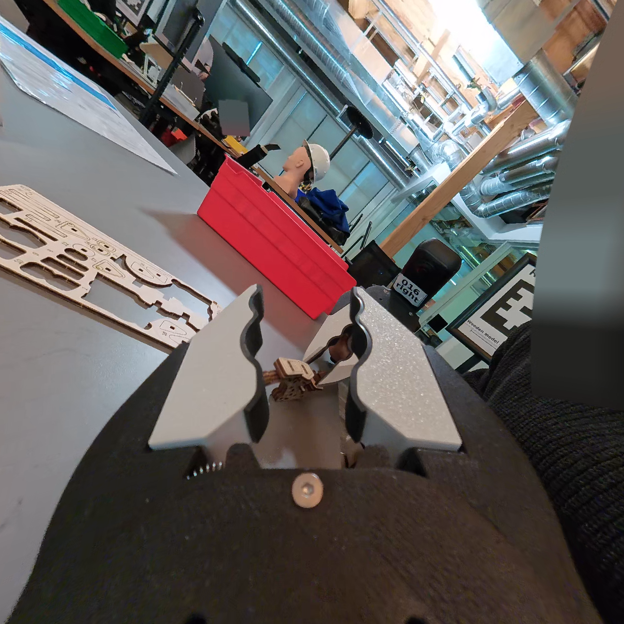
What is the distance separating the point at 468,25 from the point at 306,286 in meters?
2.854

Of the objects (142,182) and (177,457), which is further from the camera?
(142,182)

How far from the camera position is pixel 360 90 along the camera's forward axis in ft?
14.371

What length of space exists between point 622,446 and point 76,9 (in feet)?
9.055

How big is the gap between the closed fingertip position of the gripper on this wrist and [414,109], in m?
5.376

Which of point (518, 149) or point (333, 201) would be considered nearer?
point (333, 201)

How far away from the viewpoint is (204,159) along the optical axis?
3645mm

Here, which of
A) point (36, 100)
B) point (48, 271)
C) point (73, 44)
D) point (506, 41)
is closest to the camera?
point (48, 271)

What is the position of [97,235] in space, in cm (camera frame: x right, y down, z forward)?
(-17.2, -6.2, 21.0)

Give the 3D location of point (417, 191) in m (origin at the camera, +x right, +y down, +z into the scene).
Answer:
(1.890, -2.170, 4.705)

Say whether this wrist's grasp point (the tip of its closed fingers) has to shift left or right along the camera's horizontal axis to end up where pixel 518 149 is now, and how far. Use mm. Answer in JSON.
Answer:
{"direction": "right", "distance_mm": 1843}

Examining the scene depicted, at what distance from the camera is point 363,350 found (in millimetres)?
101

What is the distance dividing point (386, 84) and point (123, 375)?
5191mm

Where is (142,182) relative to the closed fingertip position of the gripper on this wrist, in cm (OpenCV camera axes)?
(-23.4, -16.4, 20.9)

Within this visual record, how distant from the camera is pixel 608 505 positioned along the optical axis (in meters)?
0.157

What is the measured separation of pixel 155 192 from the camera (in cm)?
37.3

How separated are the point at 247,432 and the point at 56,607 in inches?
1.54

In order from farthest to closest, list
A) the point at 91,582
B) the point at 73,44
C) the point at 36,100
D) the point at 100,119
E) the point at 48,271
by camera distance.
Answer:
the point at 73,44, the point at 100,119, the point at 36,100, the point at 48,271, the point at 91,582

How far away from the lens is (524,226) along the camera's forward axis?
11.659 feet

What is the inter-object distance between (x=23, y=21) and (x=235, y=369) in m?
2.870

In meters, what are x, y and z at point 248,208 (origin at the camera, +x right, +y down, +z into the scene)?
(-0.101, -0.163, 0.413)

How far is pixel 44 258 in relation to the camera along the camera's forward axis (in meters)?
0.158

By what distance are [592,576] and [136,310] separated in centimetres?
32.0

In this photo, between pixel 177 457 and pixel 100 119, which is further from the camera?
pixel 100 119

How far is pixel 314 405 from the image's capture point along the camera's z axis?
263 mm

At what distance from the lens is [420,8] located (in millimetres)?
3138

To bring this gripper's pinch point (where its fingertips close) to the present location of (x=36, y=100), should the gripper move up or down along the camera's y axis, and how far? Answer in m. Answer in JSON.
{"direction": "up", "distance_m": 0.239}
